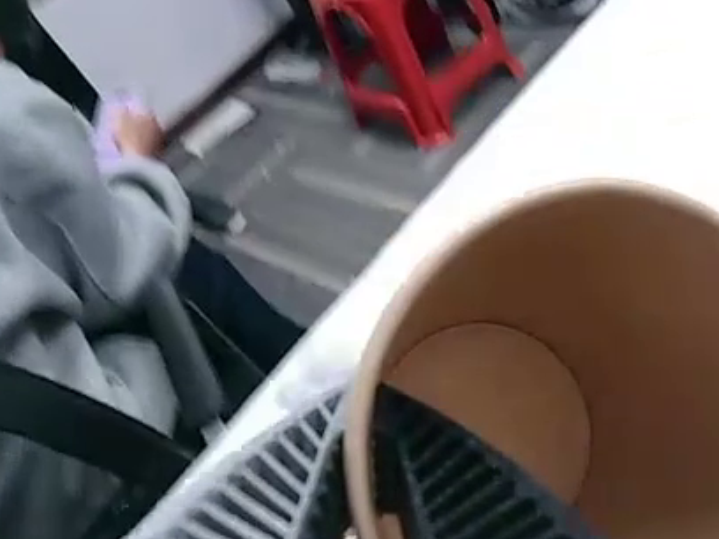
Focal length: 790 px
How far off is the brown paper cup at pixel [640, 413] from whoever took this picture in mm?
It's about 164 mm away.
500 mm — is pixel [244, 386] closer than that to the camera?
no
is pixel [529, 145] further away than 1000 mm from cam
no
